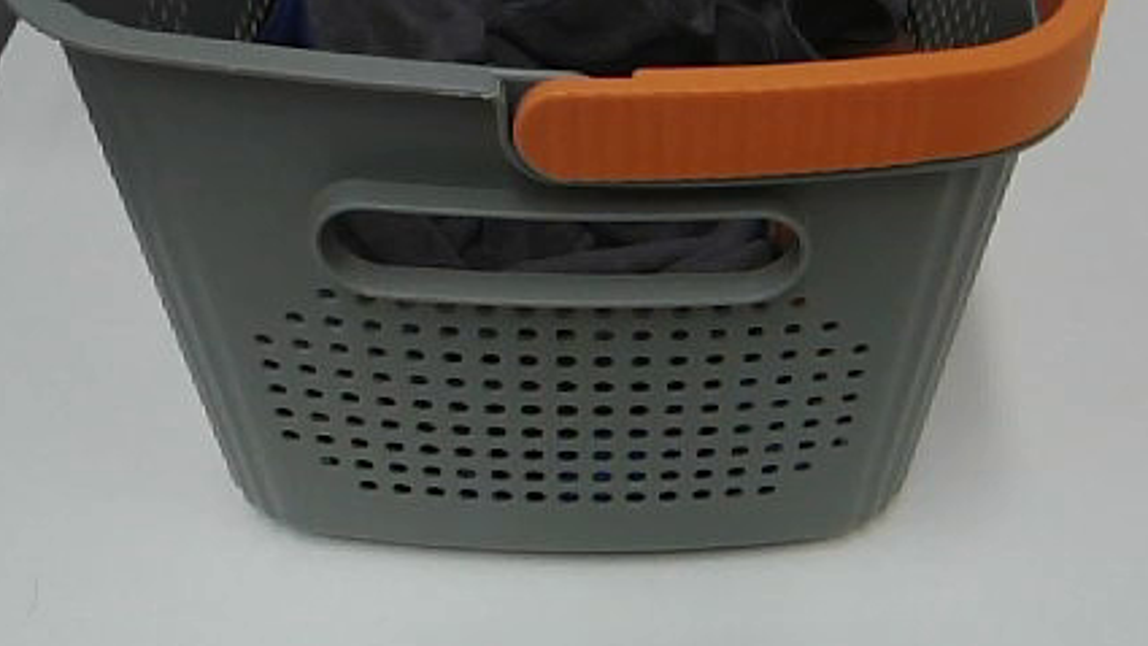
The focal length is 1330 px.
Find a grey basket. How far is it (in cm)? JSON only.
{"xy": [390, 404], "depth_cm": 37.7}
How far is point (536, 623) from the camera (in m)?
0.42
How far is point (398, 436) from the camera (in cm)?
38.5
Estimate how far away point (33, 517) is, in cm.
44.1
